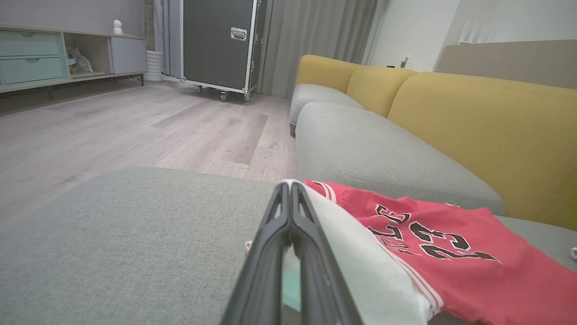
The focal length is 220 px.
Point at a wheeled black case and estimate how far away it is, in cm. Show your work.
Pixel: (221, 42)
Edges: (183, 49), (255, 50)
Span in pixels = √((255 − 183)² + (50 − 49)²) = 72 px
Real span ≈ 73.2 cm
Depth = focal length × real span ÷ span in pixels = 220 × 73.2 ÷ 72 = 223.7 cm
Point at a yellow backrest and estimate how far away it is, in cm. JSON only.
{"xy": [473, 126], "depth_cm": 82.9}
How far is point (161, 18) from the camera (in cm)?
295.2
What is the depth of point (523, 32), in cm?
120.3
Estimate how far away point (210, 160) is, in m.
1.187
